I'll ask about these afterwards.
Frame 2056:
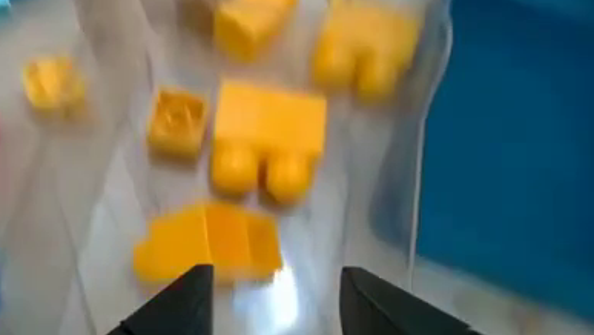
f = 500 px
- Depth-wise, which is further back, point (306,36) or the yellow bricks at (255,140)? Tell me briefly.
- I think point (306,36).
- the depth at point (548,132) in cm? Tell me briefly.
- About 37.8 cm from the camera.
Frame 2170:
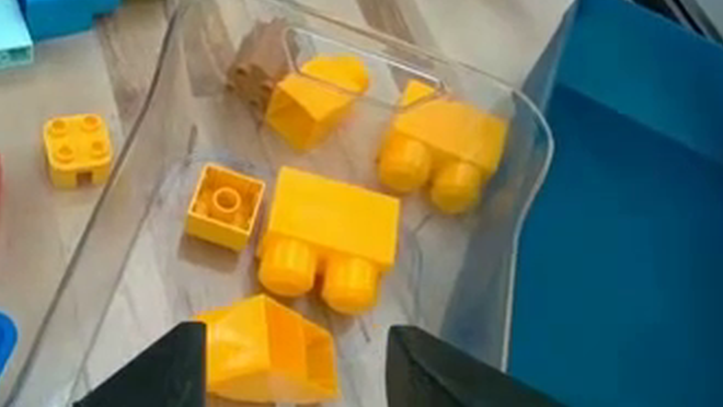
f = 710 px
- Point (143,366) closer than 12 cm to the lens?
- Yes
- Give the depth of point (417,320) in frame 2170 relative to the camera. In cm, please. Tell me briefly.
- 38.0 cm from the camera.
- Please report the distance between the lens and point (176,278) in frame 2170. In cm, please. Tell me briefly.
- Approximately 34.3 cm.
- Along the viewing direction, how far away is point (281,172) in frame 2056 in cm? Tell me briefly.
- Maybe 28.3 cm.
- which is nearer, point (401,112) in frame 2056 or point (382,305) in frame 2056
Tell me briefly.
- Point (382,305) in frame 2056 is the nearer one.
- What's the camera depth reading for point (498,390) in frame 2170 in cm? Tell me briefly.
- 8.4 cm, roughly.
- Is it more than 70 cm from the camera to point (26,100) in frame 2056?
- No
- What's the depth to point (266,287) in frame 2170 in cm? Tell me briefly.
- That's 34.1 cm.
